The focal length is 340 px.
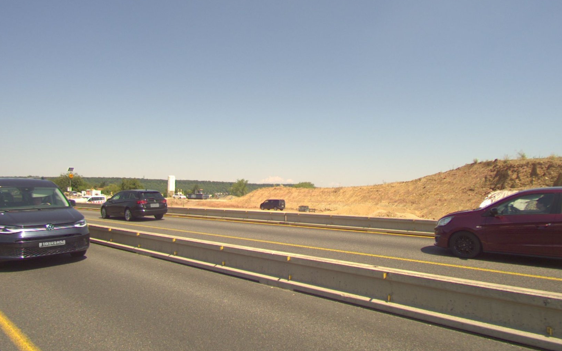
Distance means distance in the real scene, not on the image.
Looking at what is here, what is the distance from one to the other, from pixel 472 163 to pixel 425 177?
285 inches

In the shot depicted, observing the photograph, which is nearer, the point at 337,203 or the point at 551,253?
the point at 551,253

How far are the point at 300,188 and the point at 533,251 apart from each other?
218ft

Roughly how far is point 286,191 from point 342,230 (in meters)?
62.2

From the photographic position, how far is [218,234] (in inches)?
451

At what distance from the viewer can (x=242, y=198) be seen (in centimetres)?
7958

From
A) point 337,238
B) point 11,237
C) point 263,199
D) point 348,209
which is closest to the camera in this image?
point 11,237

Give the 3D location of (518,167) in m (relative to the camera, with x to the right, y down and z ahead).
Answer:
(24.31, -0.77, 36.36)

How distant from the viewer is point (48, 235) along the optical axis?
7658 millimetres

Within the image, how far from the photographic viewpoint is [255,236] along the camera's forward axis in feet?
35.8

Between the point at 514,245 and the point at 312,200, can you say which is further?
the point at 312,200

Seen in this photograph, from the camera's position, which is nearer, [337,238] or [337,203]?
[337,238]

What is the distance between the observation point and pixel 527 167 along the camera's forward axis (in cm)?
3516

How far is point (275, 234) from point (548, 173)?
112ft

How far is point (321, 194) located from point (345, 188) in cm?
489

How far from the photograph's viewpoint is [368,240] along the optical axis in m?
9.72

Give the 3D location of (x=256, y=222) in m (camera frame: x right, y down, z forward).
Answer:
(-1.09, 2.04, 15.24)

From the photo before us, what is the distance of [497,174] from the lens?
127 ft

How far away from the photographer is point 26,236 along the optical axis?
7.37 m

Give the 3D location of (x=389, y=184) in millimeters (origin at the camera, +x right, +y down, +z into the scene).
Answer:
(17516, 1464, 56583)

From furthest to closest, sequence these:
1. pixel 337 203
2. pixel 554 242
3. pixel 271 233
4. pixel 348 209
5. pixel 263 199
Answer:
pixel 263 199 > pixel 337 203 > pixel 348 209 > pixel 271 233 > pixel 554 242

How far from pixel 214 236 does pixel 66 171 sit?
28129 millimetres

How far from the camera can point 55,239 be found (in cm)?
799
